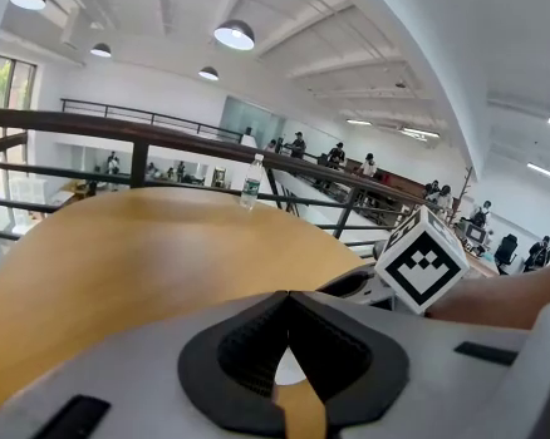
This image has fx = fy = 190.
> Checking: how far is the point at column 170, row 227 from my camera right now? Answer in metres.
0.514 metres
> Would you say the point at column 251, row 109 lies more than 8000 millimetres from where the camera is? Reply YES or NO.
NO
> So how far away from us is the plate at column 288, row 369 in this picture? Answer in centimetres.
26.7 centimetres
